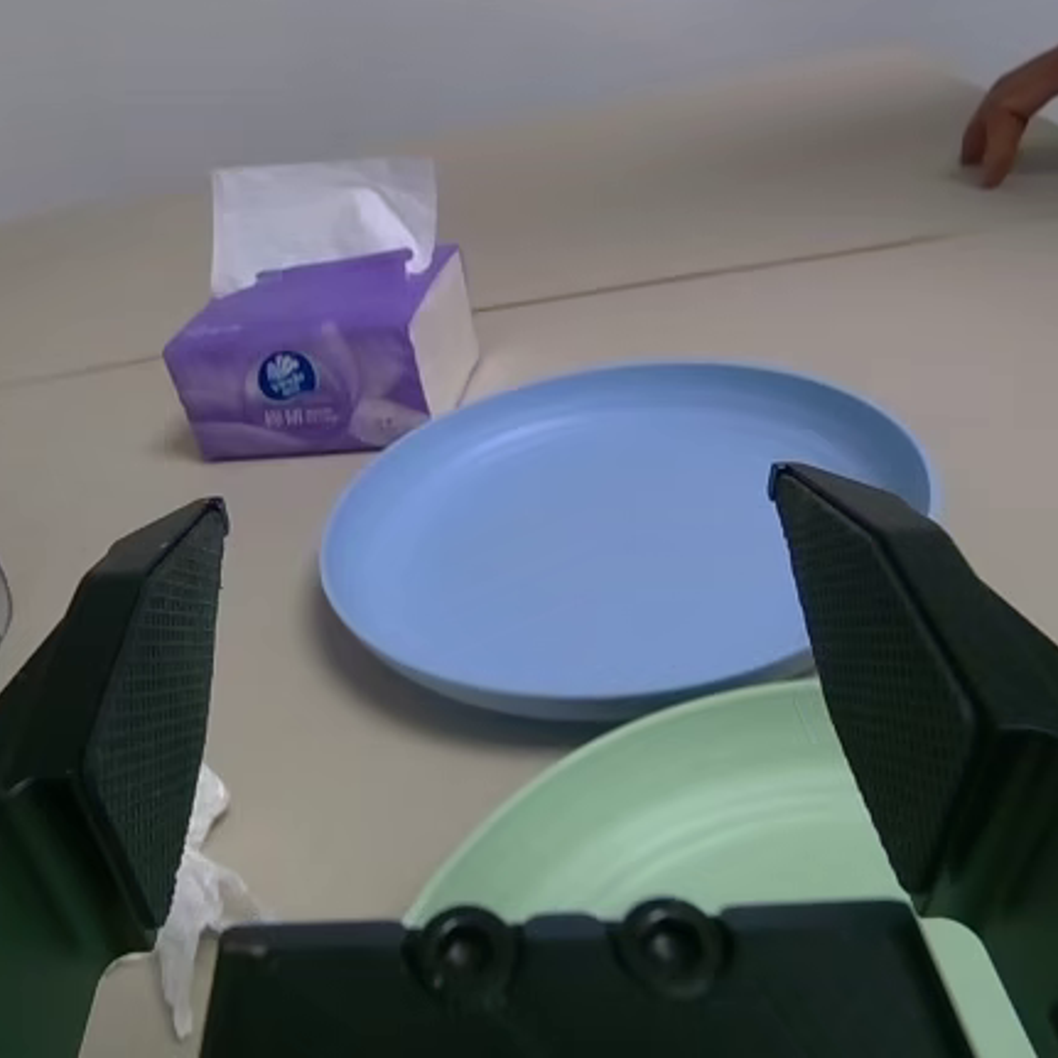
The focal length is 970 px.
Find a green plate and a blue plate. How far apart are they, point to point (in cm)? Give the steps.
Green plate: pixel (720, 801), depth ≈ 22.6 cm
Blue plate: pixel (563, 553), depth ≈ 32.2 cm
Difference in the image plane ≈ 5.5 cm
Depth difference = 32.2 − 22.6 = 9.6 cm
Total distance = √(difference in the image plane² + depth difference²) = √(5.5² + 9.6²) = 11.1 cm
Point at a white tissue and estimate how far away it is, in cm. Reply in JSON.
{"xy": [310, 212], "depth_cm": 44.8}
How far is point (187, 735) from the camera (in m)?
0.105
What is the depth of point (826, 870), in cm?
20.7
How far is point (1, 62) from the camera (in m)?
1.063
